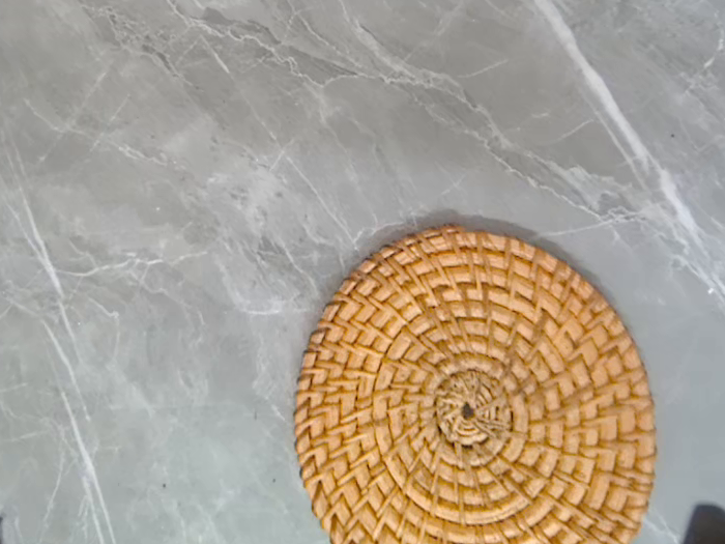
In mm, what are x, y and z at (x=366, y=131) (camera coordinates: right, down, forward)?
(1, -47, 240)

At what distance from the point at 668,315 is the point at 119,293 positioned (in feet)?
0.60

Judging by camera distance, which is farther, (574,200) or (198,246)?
(198,246)

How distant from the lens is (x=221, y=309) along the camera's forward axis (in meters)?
0.24

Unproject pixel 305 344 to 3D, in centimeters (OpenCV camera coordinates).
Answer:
(-2.0, 2.1, 23.8)

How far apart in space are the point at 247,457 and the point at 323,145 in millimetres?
100

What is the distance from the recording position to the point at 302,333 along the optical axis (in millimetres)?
239

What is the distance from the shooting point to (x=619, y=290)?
22.2 cm

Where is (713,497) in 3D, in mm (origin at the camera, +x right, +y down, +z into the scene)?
(99, 58, 214)

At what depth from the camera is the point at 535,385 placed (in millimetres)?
219

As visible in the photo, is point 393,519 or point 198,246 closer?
point 393,519

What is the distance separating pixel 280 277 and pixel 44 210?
0.314 feet

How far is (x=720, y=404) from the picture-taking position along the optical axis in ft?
0.70

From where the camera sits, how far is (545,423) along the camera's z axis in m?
0.22

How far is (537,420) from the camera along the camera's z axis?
0.717ft

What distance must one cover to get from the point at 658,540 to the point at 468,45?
0.15m

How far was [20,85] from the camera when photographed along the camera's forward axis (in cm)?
26.5

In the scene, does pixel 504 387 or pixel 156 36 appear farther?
pixel 156 36

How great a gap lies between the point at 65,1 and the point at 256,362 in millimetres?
156

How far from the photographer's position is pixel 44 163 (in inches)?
10.26

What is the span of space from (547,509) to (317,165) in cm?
12.3
